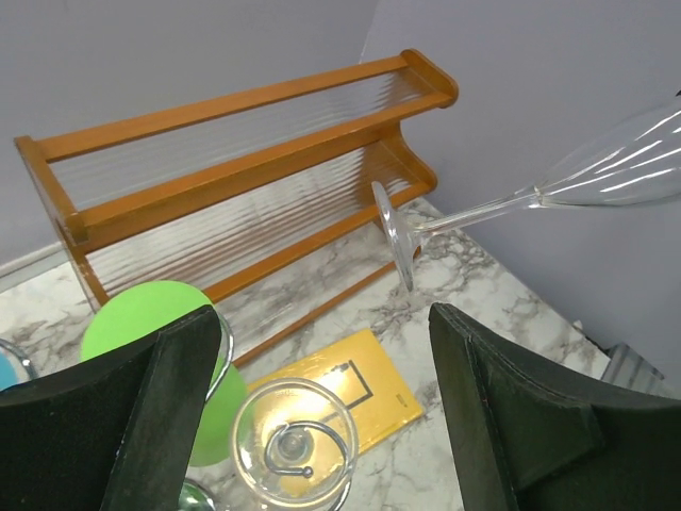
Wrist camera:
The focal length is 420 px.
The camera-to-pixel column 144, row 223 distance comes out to 48.3 centimetres.
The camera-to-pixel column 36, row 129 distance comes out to 48.9 centimetres.
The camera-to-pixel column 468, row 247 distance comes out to 83.0 centimetres.
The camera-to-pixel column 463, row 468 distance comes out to 11.2 centimetres.
